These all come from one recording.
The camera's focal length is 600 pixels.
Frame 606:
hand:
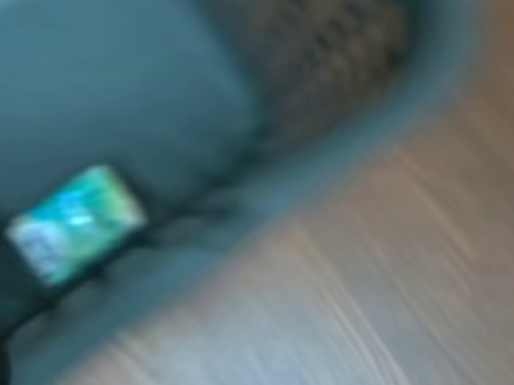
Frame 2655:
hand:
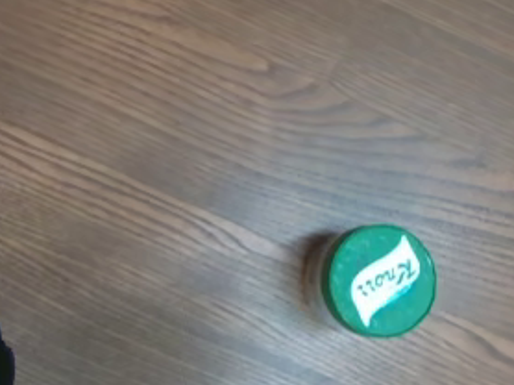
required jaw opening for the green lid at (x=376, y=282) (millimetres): 68
